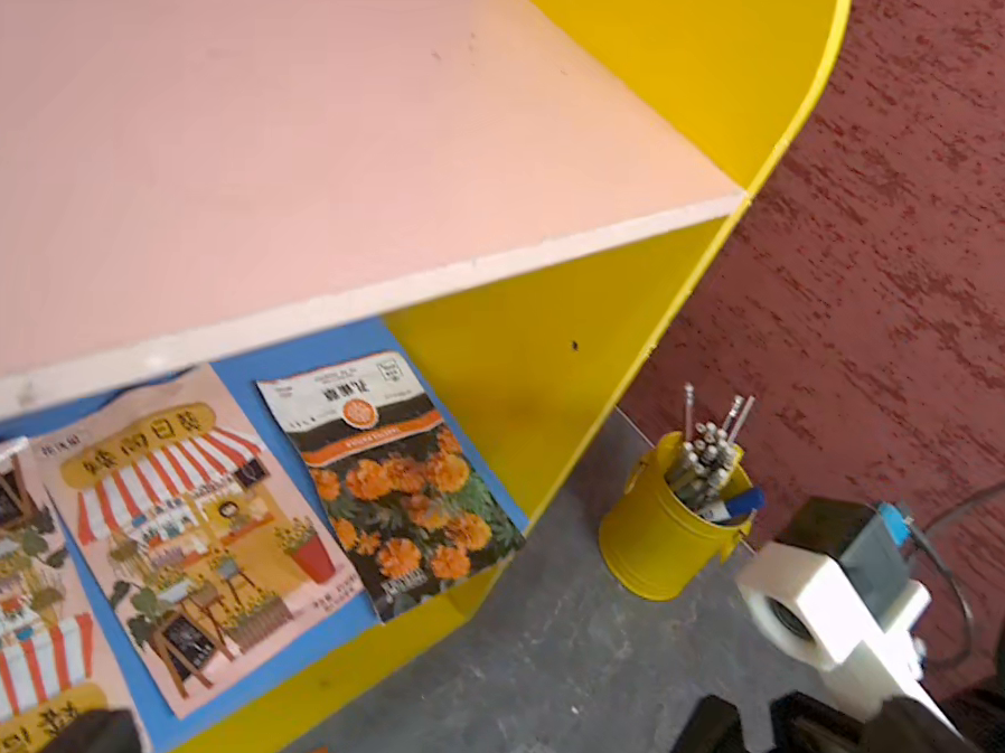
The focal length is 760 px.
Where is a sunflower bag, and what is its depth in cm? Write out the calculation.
Position in the image: (421, 525)
Edges: (335, 365), (454, 583)
Apparent size = √((454 - 335)² + (583 - 365)²) = 248 px
Actual size ≈ 16.7 cm
Depth = focal length × actual size / apparent size = 760 × 16.7 / 248 = 51.2 cm
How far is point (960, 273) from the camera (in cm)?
63.4
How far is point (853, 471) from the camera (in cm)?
73.9
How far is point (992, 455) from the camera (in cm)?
65.1
